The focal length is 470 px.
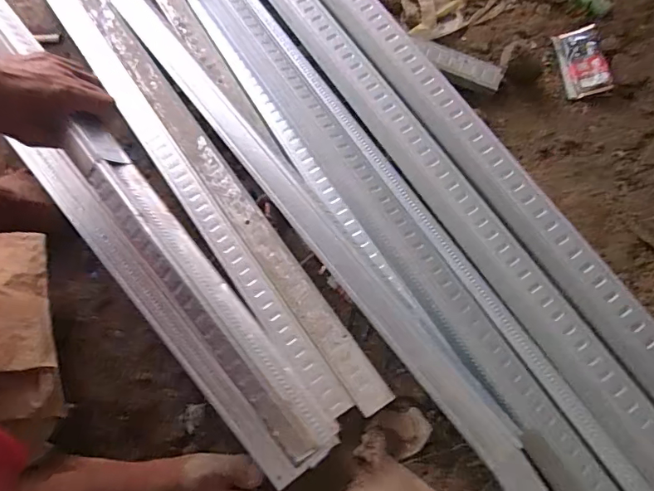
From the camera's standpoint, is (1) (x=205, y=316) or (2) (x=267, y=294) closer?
(1) (x=205, y=316)

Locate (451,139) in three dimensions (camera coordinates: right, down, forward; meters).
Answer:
(0.123, -0.105, 0.463)

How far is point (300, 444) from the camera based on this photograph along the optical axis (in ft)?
1.110

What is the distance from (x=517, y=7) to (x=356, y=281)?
476mm

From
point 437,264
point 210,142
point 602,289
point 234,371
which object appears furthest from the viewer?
point 210,142

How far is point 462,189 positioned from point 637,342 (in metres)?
0.199

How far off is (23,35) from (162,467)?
469 millimetres

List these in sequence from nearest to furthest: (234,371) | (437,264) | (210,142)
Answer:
(234,371) < (437,264) < (210,142)

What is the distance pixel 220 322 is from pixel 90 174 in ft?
0.624

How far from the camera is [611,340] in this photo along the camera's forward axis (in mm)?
403

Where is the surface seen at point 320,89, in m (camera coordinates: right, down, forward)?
(-0.008, -0.190, 0.569)

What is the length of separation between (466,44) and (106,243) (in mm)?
524

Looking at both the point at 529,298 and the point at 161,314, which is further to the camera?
the point at 161,314

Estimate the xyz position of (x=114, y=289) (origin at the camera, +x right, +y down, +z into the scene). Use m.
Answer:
(-0.248, 0.052, 0.545)

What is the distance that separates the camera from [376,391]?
1.527 feet

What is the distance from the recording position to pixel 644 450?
399mm

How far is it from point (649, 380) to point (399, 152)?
1.000 ft

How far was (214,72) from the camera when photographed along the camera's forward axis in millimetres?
615

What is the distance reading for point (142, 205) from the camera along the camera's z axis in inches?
16.45

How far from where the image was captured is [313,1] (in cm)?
53.7

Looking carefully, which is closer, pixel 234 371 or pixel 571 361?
pixel 234 371

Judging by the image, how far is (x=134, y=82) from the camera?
598 mm

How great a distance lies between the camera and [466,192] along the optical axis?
1.508 feet
